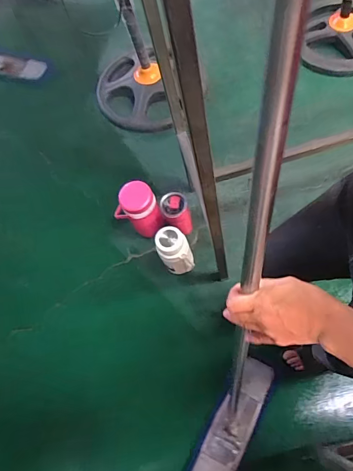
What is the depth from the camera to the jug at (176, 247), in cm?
121.1
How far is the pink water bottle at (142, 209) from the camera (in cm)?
126.2
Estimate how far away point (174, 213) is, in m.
1.24
